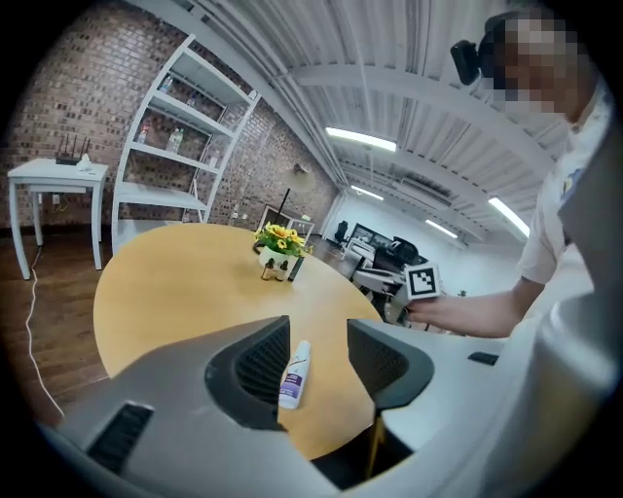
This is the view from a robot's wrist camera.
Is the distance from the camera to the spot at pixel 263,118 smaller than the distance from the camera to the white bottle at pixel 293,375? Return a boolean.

false

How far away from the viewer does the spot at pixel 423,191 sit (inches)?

approximately 121.5 in

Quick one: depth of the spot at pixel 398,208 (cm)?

approximately 478.4 cm

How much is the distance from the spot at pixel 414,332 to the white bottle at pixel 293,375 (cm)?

approximately 23.7 cm

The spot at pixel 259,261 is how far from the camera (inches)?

approximately 22.8 in

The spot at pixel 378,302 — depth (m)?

approximately 1.202 m

